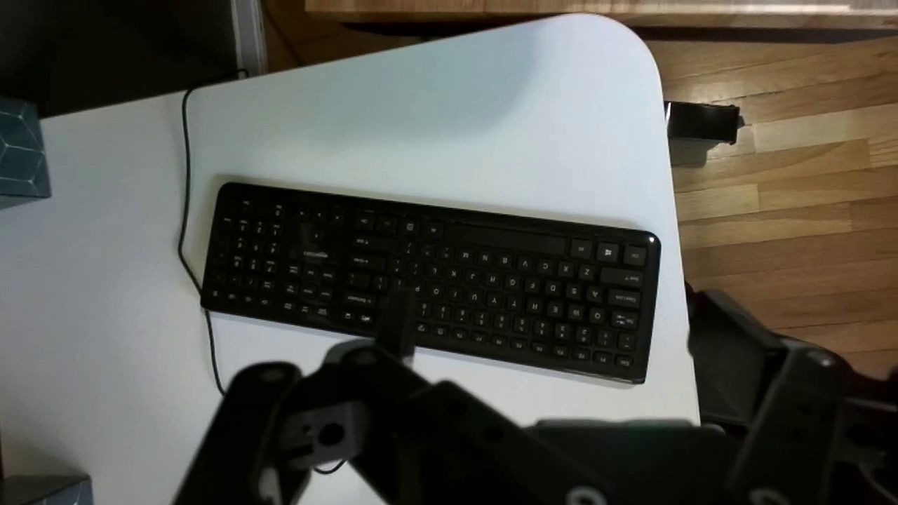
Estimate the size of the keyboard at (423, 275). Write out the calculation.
Real size ≈ 45.0 cm
Edge pixels: (209, 244), (653, 309)
Size in the image = √((653 − 209)² + (309 − 244)²) = 449 px
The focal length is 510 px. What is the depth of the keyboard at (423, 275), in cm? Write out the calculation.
Depth = focal length × real size ÷ size in the image = 510 × 45.0 ÷ 449 = 51.1 cm
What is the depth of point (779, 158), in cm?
107.6
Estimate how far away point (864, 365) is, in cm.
106.4
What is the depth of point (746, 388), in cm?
13.0
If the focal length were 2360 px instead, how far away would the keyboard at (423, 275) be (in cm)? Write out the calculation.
Depth = focal length × real size ÷ size in the image = 2360 × 45.0 ÷ 449 = 236.5 cm
